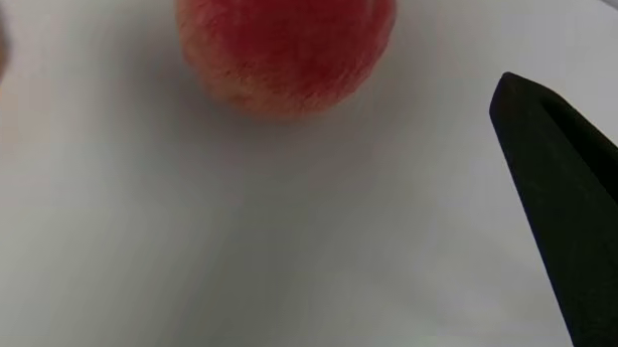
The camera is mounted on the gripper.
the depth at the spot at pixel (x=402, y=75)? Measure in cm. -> Around 27.5 centimetres
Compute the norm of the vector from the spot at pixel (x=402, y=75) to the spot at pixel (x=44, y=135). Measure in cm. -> Around 14.8 centimetres
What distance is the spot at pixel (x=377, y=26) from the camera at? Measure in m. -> Around 0.204 metres
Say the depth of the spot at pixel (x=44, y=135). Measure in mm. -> Around 255 millimetres
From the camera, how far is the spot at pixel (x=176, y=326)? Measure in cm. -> Around 24.9 centimetres
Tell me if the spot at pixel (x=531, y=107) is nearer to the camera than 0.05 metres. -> No
